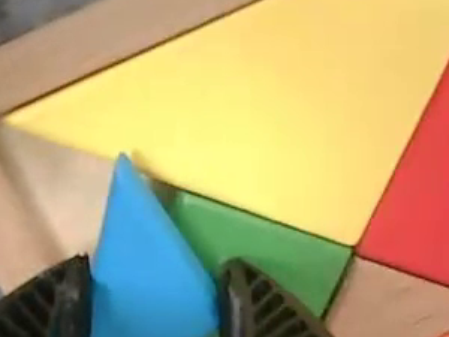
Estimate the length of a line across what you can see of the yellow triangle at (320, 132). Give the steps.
Physical size ≈ 4.8 cm
Edges: (261, 0), (363, 229)
Size in the image = √((363 − 261)² + (229 − 0)²) = 251 px
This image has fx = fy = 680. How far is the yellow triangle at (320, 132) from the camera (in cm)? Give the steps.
Depth = focal length × physical size / size in the image = 680 × 4.8 / 251 = 13.0 cm
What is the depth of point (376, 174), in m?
0.13
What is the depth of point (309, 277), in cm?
13.3
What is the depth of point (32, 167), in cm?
12.8
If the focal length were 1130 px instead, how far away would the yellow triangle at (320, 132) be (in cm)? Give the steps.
Depth = focal length × physical size / size in the image = 1130 × 4.8 / 251 = 21.6 cm
